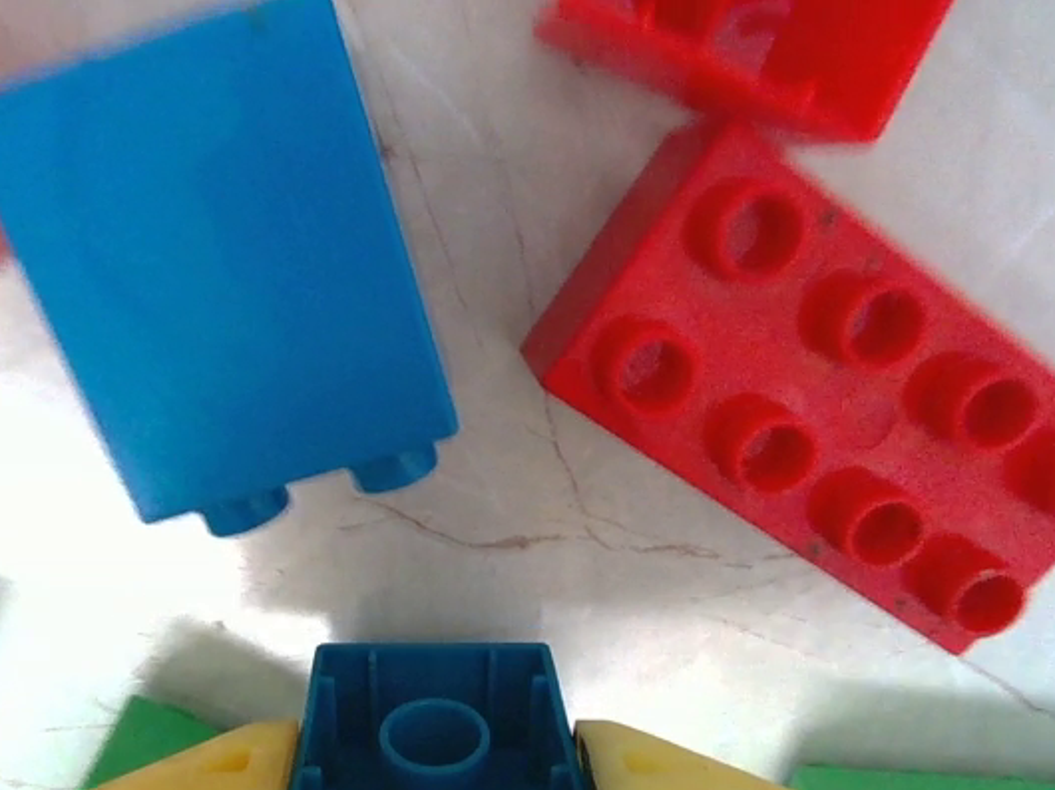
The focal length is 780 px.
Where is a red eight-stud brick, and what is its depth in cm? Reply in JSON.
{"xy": [833, 450], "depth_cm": 8.4}
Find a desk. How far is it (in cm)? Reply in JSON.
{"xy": [592, 570], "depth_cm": 11.1}
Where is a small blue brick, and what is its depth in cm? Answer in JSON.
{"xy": [432, 779], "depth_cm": 8.5}
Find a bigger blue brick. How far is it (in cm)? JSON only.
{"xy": [204, 261], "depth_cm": 6.5}
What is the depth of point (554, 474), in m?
0.106
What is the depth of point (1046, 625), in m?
0.115
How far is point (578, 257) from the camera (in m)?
0.096
